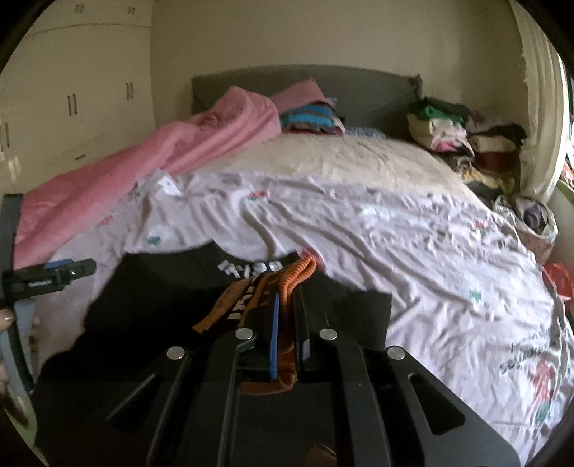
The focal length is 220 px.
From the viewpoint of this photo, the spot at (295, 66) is 1.540 meters away.
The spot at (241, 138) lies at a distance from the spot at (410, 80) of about 1.609 meters.
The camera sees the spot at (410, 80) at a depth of 1.336 meters.
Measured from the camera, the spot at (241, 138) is 1.025 meters away.
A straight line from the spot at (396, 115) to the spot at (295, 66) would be 0.987 meters long.
